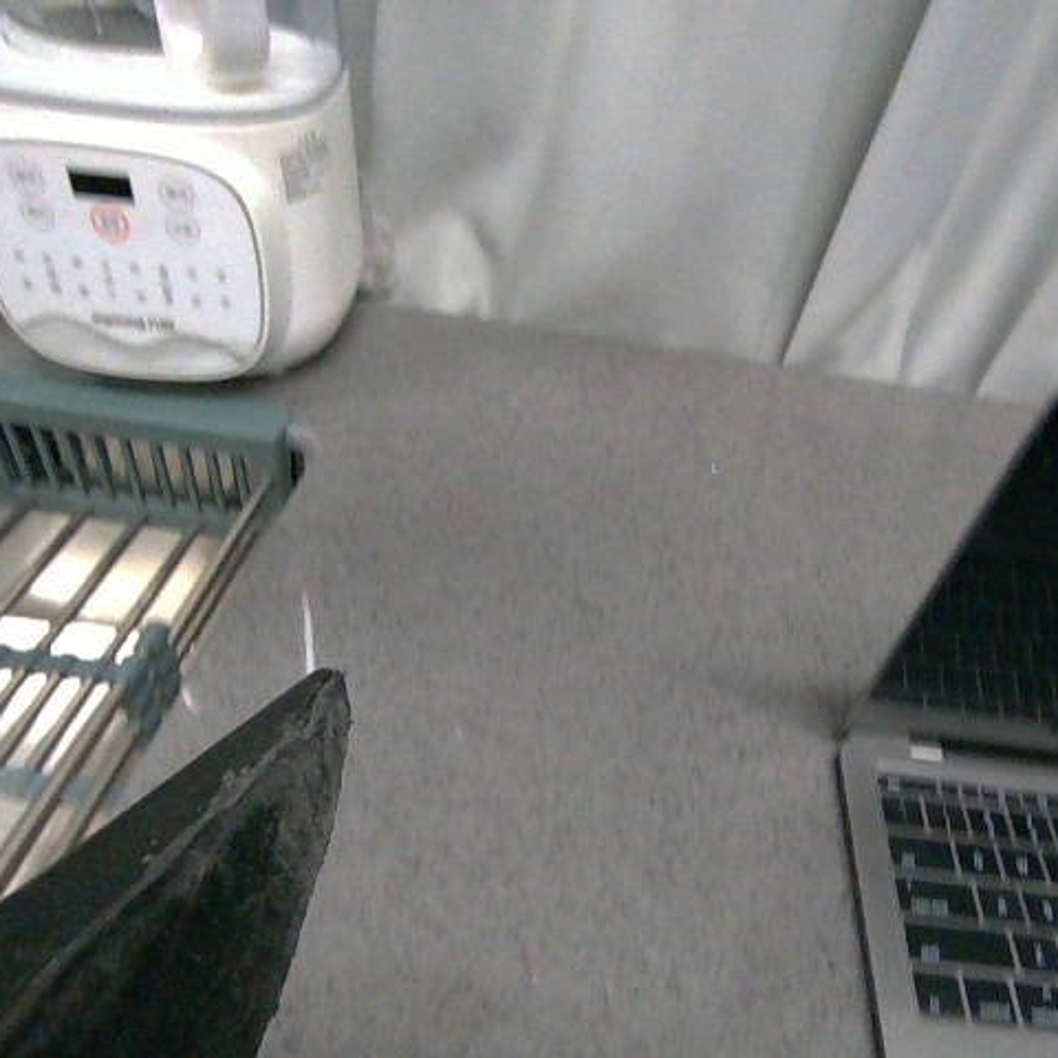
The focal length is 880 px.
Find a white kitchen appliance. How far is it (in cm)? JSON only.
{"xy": [142, 190], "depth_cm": 45.3}
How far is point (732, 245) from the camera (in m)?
0.62
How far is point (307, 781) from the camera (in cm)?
8.7
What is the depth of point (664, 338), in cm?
67.5
